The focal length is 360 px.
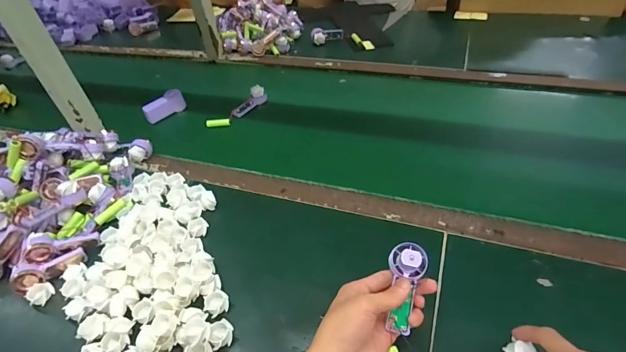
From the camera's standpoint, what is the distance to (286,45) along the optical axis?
3.226 ft

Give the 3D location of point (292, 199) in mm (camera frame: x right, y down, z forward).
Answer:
(-33, 39, 592)

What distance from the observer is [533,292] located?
0.451 m

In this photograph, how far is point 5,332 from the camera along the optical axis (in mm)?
476

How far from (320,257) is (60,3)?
144.7 centimetres

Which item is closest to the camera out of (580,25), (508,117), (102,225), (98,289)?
(98,289)

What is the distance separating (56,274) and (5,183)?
6.93 inches

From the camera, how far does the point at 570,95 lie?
0.735 m

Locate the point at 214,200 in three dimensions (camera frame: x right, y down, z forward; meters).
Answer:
(-0.160, 0.040, 0.584)

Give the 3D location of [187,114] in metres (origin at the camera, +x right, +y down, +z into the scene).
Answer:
(-0.291, -0.143, 0.835)

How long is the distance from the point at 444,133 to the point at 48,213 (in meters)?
0.753

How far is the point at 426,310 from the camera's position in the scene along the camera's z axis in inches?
17.24

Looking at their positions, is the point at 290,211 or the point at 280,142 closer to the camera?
the point at 290,211

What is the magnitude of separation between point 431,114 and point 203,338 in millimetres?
637

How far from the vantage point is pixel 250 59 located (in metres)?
0.998

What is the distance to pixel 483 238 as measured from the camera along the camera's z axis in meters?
0.507

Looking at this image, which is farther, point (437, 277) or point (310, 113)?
point (310, 113)

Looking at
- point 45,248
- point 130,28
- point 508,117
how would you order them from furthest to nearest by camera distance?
point 130,28
point 508,117
point 45,248

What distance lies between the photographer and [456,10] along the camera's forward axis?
111.2 cm

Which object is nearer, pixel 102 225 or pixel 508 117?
pixel 102 225

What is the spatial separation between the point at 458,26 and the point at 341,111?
1.822 feet

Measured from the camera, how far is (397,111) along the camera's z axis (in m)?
0.821

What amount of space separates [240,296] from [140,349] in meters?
0.128
